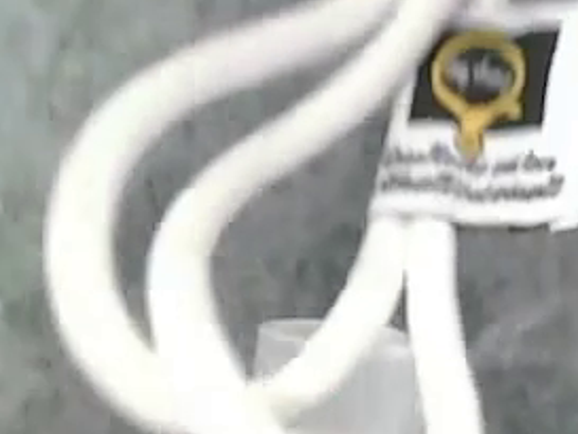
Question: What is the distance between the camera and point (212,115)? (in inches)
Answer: 9.1 inches

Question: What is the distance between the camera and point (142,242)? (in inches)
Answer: 8.8 inches

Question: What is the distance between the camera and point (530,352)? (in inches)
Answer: 8.4 inches

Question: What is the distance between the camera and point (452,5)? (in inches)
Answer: 6.5 inches

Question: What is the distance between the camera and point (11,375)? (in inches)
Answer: 8.5 inches

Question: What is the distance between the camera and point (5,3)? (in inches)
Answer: 9.6 inches

